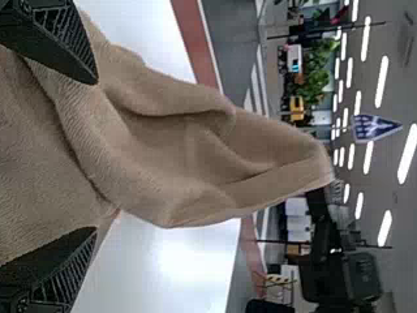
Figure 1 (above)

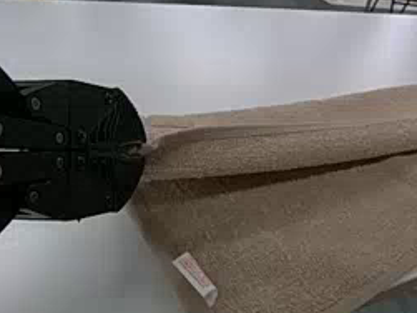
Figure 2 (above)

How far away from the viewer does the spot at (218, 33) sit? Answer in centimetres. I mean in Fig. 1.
About 342.7 cm.

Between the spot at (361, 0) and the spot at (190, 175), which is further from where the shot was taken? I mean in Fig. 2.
The spot at (361, 0).

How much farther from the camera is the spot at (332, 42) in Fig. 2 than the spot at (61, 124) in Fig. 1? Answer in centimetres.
31.2 cm.

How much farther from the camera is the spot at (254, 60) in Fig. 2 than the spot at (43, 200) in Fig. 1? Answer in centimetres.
22.9 cm.

